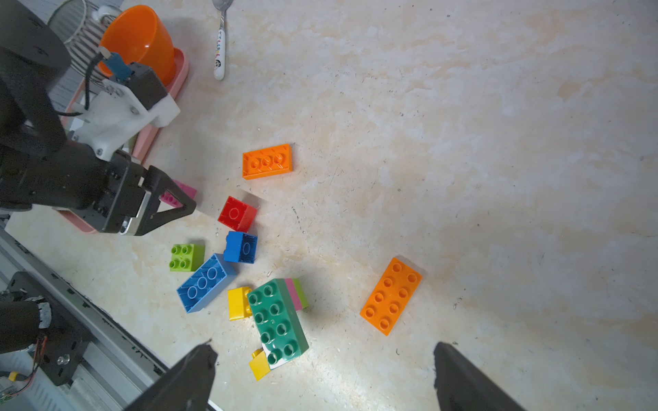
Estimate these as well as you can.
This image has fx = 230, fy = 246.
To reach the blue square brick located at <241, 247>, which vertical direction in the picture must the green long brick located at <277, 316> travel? up
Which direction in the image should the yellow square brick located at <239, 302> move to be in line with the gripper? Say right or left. right
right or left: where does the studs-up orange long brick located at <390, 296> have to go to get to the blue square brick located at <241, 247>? left
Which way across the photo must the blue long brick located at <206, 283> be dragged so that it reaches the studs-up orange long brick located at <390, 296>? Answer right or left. right
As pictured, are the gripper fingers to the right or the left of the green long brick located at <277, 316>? right
